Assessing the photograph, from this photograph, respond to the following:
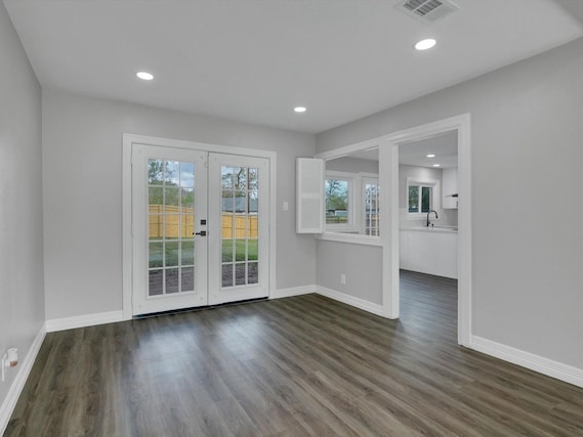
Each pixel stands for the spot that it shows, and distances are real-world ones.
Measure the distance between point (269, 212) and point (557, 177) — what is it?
10.8ft

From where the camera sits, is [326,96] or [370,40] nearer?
[370,40]

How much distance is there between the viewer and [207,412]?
2.08 meters

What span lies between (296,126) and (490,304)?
10.8ft

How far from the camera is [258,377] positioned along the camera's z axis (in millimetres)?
2530

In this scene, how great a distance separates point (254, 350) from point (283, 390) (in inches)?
28.5

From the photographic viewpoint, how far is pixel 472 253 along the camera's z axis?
3074 millimetres

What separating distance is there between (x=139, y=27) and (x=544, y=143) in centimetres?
319

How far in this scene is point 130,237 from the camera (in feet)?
12.5

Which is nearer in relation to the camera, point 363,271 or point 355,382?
point 355,382

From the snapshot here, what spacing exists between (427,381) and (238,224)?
117 inches

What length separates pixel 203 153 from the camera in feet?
14.0

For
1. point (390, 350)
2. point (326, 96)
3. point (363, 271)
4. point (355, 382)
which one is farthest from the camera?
point (363, 271)

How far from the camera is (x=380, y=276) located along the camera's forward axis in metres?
4.11

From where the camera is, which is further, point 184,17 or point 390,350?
point 390,350

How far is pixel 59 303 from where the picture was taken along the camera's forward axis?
11.4ft

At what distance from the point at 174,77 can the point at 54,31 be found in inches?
37.8

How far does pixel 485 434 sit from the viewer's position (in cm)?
189

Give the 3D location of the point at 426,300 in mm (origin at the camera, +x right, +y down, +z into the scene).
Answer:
(1984, 1204, 4819)

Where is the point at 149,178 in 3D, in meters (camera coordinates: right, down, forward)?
(-1.72, -0.48, 3.92)

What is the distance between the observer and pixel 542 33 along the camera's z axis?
2364mm

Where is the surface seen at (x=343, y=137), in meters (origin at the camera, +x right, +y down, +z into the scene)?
(0.75, -1.16, 4.70)

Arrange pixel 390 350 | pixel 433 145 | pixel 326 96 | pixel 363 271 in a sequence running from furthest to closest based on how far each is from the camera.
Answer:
pixel 433 145
pixel 363 271
pixel 326 96
pixel 390 350
